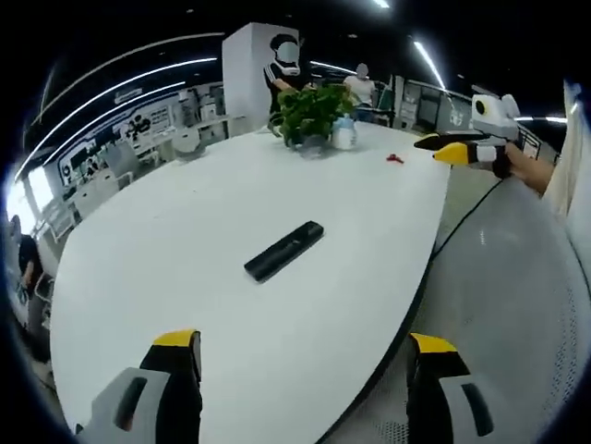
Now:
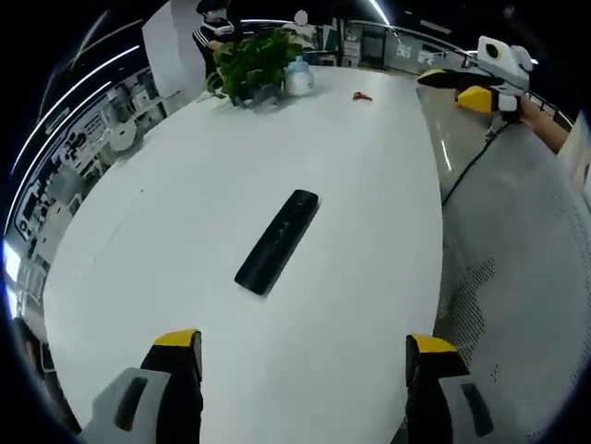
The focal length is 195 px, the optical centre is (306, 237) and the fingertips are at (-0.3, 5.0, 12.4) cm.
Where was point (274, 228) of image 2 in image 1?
[285, 241]
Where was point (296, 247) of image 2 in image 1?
[297, 259]
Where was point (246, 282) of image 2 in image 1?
[251, 269]
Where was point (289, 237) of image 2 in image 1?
[293, 250]
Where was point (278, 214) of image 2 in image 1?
[291, 233]
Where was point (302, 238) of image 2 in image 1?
[303, 254]
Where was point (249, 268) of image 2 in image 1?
[258, 262]
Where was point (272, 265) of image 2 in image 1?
[275, 264]
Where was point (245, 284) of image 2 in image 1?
[250, 270]
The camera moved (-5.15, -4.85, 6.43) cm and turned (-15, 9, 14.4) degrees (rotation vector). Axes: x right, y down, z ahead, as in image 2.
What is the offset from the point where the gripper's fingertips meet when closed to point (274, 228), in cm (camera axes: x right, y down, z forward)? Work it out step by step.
Match in image 1: (285, 241)
Lens distortion: small
Without the rotation = (285, 241) rotated by (15, -9, -14.4) degrees = (248, 198)
Disparity in y = 198 − 228 = -30 px
Pixels from centre = 198 − 237 = -39 px
Depth = (focal length × move down − pixels from centre × move ahead) / disparity = (195 × (-4.85) − (-39) × 6.43) / (-30) = (-945.75 − (-250.77)) / (-30) = -694.98 / (-30) = 23.2 cm
Right of the camera = (x − centre x) × depth / focal length = (274 − 306) × 23.2 / 195 = -3.8 cm
Down from the camera = (y − centre y) × depth / focal length = (228 − 237) × 23.2 / 195 = -1.1 cm
From the fingertips = (right, down, depth) − fingertips = (-3.8, -1.1, 23.2) − (-0.3, 5.0, 12.4) = (-3.5, -6.1, 10.8) cm
Would closing now pinch that exact spot? no
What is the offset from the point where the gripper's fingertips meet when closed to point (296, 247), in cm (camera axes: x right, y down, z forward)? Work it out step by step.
Match in image 1: (297, 259)
Lens distortion: small
Without the rotation = (297, 259) rotated by (15, -9, -14.4) degrees = (265, 214)
Disparity in y = 214 − 247 = -33 px
Pixels from centre = 214 − 237 = -23 px
Depth = (focal length × move down − pixels from centre × move ahead) / disparity = (195 × (-4.85) − (-23) × 6.43) / (-33) = (-945.75 − (-147.89)) / (-33) = -797.86 / (-33) = 24.2 cm
Right of the camera = (x − centre x) × depth / focal length = (296 − 306) × 24.2 / 195 = -1.2 cm
Down from the camera = (y − centre y) × depth / focal length = (247 − 237) × 24.2 / 195 = 1.2 cm
From the fingertips = (right, down, depth) − fingertips = (-1.2, 1.2, 24.2) − (-0.3, 5.0, 12.4) = (-0.9, -3.8, 11.8) cm
Would closing now pinch that exact spot? no
